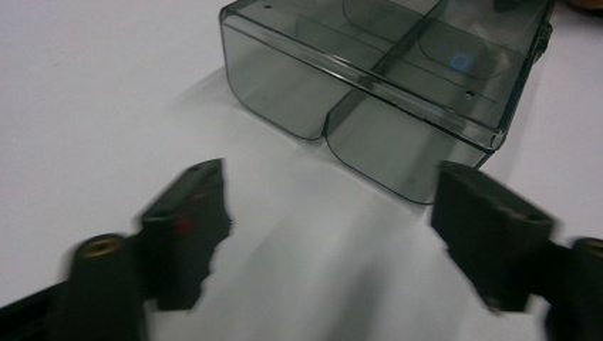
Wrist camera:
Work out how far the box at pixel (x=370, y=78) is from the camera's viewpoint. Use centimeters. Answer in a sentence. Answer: Its depth is about 11.3 centimetres.
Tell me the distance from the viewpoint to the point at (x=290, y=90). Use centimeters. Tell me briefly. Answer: 13.8 centimetres or so.
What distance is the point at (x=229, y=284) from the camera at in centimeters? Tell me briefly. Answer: Roughly 11.3 centimetres from the viewpoint.
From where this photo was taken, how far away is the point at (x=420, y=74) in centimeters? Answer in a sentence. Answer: It's roughly 19.8 centimetres from the lens.
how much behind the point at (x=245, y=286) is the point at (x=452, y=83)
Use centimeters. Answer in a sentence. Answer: The point at (x=452, y=83) is 8.4 centimetres farther back.
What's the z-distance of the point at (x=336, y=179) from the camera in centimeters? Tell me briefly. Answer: Looks like 14.6 centimetres.
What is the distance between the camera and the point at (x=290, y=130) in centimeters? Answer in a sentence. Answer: It's about 15.8 centimetres away.
